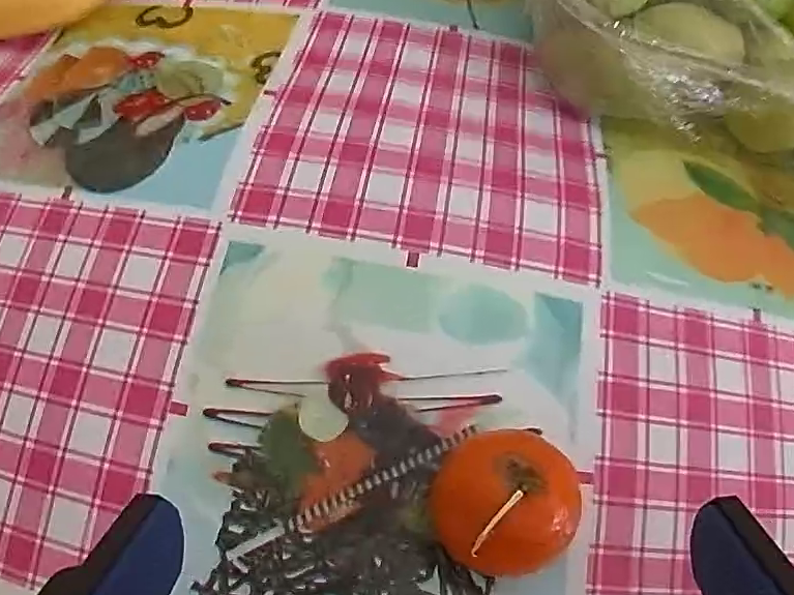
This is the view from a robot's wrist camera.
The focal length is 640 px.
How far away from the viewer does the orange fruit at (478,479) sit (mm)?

143 mm

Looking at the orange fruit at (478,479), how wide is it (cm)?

3.7 cm

